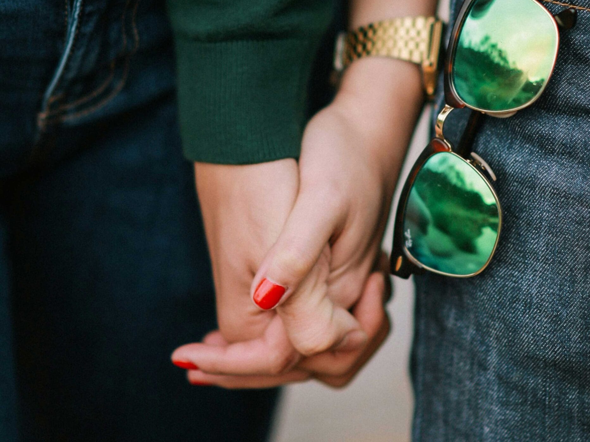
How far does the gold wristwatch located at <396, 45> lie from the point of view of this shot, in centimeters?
43.7

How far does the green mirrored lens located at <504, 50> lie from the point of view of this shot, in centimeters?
36.6

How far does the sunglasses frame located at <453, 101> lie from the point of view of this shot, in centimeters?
39.1

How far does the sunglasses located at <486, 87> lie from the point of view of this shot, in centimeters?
37.5

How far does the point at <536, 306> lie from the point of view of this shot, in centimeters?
38.0

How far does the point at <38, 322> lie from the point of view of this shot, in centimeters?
51.3

